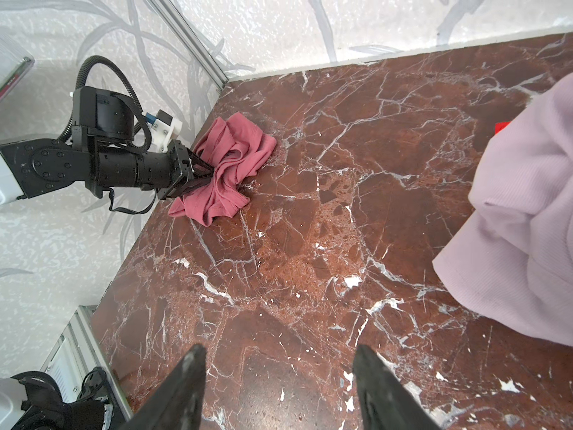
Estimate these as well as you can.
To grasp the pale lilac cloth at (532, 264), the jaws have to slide right.
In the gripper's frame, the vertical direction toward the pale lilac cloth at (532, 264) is down.
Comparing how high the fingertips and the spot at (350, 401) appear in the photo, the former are higher.
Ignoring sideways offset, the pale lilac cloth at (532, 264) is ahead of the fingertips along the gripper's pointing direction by 84 mm.
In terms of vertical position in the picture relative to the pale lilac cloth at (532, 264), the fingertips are further down.
